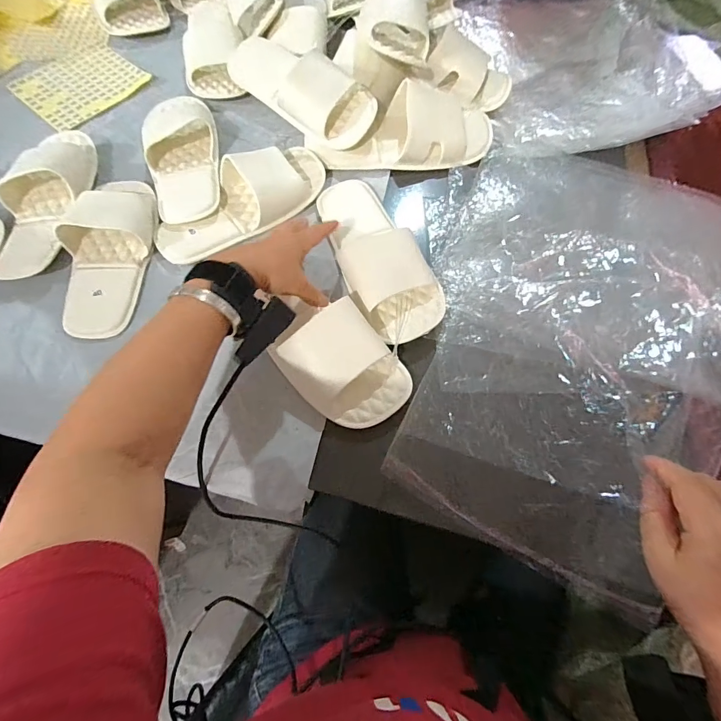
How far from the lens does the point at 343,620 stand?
44.9 centimetres

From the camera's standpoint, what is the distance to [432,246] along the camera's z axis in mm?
508

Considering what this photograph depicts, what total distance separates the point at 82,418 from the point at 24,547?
0.219ft

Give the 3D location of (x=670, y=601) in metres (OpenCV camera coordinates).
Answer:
(0.207, 0.160, 0.253)

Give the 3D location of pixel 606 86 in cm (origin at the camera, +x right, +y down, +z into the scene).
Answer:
(39.3, -43.8, 60.6)

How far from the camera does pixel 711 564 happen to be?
0.770 feet

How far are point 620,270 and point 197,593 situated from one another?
1070mm

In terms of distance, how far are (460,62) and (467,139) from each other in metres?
0.131

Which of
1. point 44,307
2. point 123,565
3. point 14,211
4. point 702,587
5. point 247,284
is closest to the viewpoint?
point 123,565

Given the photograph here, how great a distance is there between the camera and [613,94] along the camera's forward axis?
1.935ft

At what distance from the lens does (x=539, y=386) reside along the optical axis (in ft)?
1.398

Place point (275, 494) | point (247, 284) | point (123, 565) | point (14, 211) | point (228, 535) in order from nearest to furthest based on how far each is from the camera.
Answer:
point (123, 565), point (247, 284), point (275, 494), point (14, 211), point (228, 535)

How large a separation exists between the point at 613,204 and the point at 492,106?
251 millimetres

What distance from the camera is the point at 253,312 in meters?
0.343

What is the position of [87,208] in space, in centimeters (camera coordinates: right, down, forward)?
(-34.1, -19.0, 47.3)

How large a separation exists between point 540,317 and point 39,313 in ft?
1.922

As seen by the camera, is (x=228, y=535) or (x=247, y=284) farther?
(x=228, y=535)

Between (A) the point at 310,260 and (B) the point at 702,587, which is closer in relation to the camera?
(B) the point at 702,587

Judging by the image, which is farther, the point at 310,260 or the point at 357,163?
the point at 357,163

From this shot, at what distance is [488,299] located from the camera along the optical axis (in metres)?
0.464

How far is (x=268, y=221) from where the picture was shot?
49.7 cm

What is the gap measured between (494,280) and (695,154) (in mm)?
483

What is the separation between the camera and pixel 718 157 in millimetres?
607
